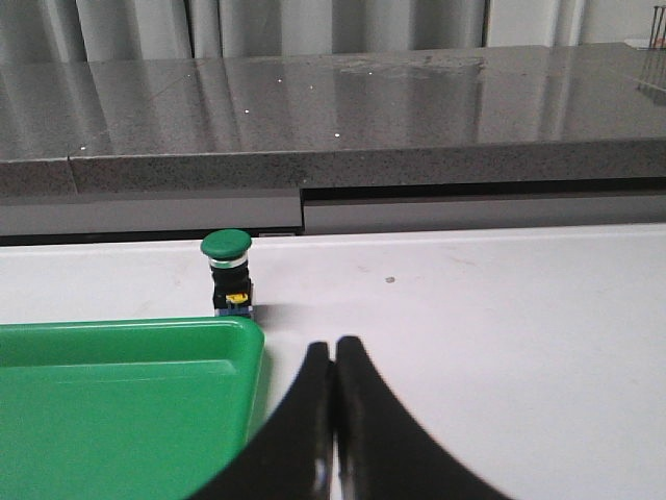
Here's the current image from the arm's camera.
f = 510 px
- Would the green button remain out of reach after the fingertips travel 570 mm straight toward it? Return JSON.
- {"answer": false}
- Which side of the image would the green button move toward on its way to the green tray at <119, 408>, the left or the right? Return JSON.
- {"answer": "left"}
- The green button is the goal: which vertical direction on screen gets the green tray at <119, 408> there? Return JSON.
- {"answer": "up"}
